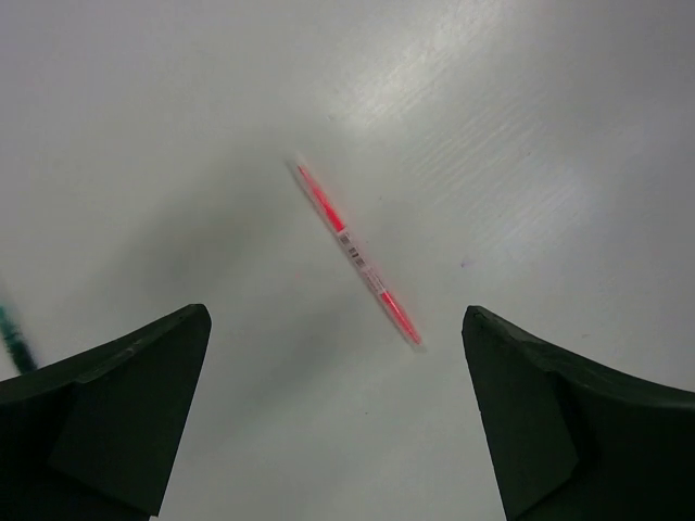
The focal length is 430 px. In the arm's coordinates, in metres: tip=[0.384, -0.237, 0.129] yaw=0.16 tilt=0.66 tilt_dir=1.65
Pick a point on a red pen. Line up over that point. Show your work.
Red pen: pixel (324, 206)
Where the gripper would land: (329, 250)
Gap right in the image ≈ -0.003 m
Gap up in the image ≈ 0.027 m
Image right, in the arm's axes = (cos(yaw), sin(yaw)) = (cos(0.16), sin(0.16)) = (0.987, 0.159)
Image up, in the arm's axes = (-sin(yaw), cos(yaw)) = (-0.159, 0.987)
Move = gap right × image right + gap up × image up = -0.003 × (0.987, 0.159) + 0.027 × (-0.159, 0.987) = (-0.007, 0.026) m
Target = tip + move = (0.384, -0.237) + (-0.007, 0.026) = (0.377, -0.211) m
Distance to move = √((-0.007)² + 0.026²) = 0.027 m
Lined up before moving (within 0.02 m)? 0.027 ≥ 0.02, so no
